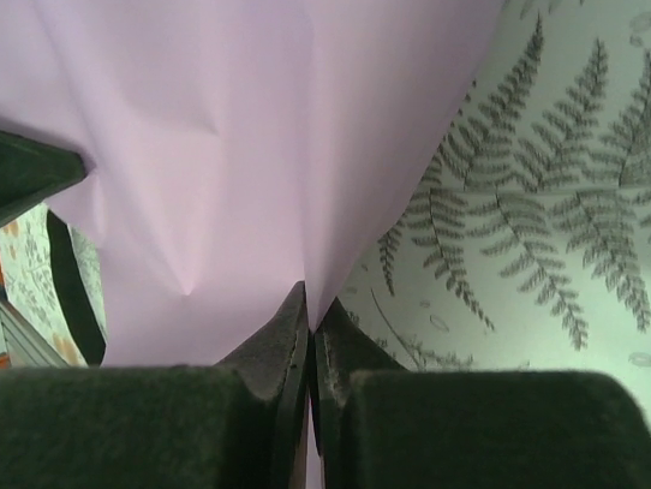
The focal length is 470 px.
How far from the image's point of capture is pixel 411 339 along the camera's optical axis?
0.654 ft

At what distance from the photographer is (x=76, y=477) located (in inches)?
1.18

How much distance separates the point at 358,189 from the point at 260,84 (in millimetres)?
61

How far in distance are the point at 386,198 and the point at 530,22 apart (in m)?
0.068

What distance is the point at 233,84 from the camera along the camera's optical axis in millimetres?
183

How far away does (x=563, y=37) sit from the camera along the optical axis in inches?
5.30

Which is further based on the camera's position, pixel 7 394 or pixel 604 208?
pixel 604 208

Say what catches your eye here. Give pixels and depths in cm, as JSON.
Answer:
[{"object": "paper", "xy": [243, 101], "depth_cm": 18.3}]

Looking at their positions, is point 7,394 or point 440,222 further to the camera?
point 440,222

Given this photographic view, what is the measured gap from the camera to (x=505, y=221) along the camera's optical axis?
16.0cm

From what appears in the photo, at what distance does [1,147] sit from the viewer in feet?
0.694

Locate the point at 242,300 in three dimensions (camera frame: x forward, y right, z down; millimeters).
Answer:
(213, -37, 25)

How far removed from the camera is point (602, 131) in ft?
0.440

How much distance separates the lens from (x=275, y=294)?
204 mm

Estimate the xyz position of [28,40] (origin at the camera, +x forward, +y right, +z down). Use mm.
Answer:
(200, -130, -89)

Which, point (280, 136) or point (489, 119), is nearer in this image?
point (489, 119)

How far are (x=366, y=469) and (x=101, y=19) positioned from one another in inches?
8.22

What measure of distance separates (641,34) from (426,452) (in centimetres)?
13.8
